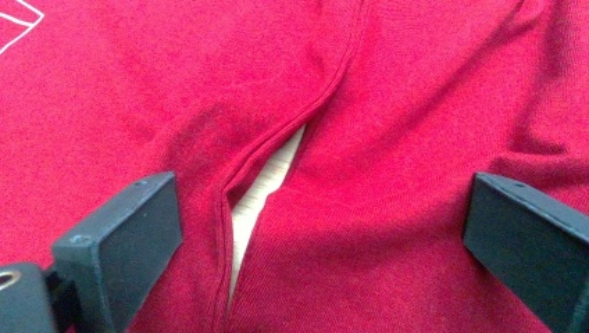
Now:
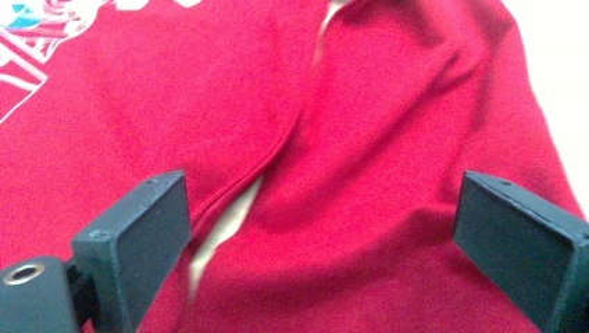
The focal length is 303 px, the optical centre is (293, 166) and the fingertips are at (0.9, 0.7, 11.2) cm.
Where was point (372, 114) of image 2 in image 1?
[429, 63]
